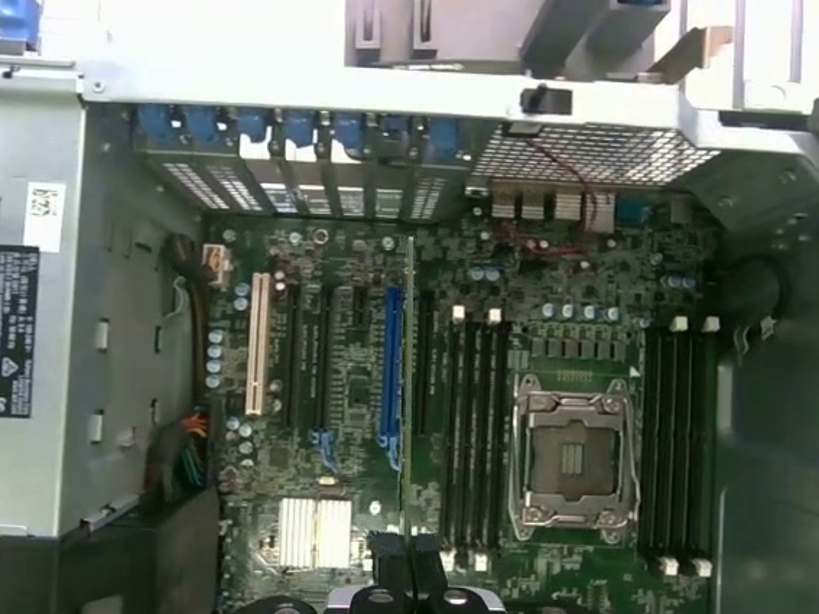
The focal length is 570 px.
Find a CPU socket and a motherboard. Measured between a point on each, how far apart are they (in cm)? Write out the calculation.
CPU socket: pixel (572, 448), depth ≈ 35.3 cm
Motherboard: pixel (486, 377), depth ≈ 35.5 cm
Difference across the image ≈ 7.0 cm
Depth difference = 35.5 − 35.3 = 0.2 cm
Straight-line distance = √(difference across the image² + depth difference²) = √(7.0² + 0.2²) = 7.0 cm
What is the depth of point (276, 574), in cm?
35.2
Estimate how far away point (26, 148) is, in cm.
21.2
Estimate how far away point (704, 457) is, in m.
0.355
